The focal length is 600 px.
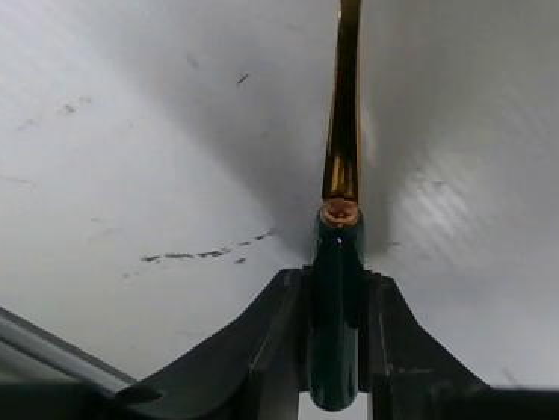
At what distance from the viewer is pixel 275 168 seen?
0.442 ft

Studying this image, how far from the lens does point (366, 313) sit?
0.114m

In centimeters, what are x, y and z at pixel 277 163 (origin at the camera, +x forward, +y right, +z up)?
(13.4, 0.0, 1.0)

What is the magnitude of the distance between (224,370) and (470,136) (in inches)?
2.79

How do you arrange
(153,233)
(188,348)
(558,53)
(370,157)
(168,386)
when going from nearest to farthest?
1. (168,386)
2. (558,53)
3. (370,157)
4. (153,233)
5. (188,348)

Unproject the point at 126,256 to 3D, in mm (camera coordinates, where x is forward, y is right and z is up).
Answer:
(162, -40, -12)

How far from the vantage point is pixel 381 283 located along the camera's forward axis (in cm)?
13.0

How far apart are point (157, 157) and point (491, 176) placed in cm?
7.5

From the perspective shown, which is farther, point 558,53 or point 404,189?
point 404,189

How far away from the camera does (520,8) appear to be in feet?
0.334

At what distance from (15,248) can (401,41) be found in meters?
0.115

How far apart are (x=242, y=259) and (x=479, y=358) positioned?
0.262 ft

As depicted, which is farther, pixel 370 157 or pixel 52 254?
pixel 52 254

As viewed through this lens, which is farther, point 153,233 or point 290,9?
point 153,233

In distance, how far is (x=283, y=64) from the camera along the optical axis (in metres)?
0.117

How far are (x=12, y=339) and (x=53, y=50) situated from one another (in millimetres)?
110

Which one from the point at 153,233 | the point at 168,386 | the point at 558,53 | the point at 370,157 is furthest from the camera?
the point at 153,233

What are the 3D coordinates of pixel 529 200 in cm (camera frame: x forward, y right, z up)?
(13.1, 5.8, 0.2)

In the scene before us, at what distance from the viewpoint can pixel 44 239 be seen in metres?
0.162

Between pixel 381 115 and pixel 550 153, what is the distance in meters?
0.038

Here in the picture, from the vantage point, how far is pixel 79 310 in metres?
0.182

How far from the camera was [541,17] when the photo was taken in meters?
0.102

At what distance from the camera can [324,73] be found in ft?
0.382
